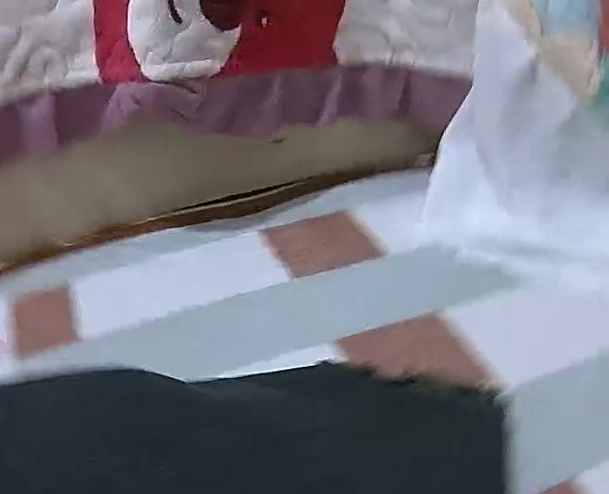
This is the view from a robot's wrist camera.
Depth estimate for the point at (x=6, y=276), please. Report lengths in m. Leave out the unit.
0.438
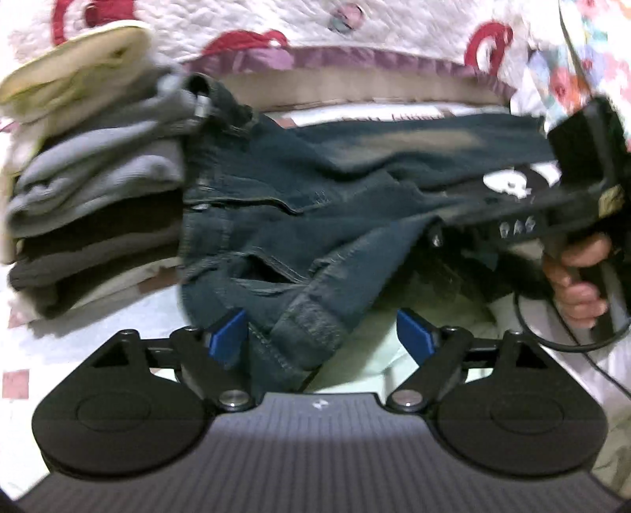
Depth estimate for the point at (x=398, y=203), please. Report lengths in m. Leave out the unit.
0.344
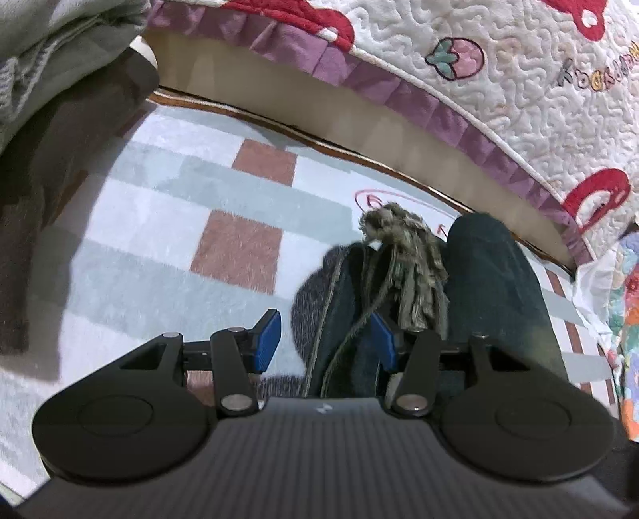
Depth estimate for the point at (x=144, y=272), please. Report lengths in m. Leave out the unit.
0.196
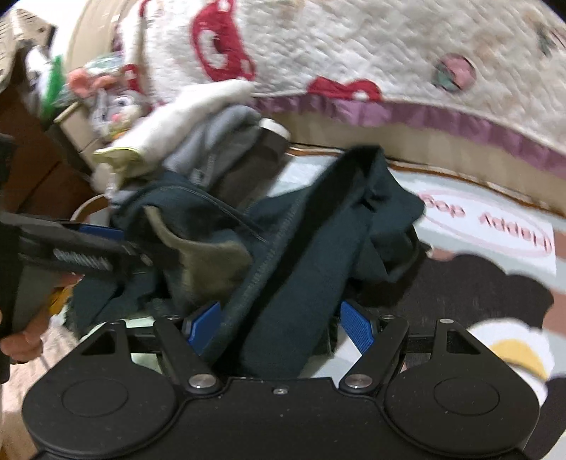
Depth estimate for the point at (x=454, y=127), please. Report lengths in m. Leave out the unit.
0.340
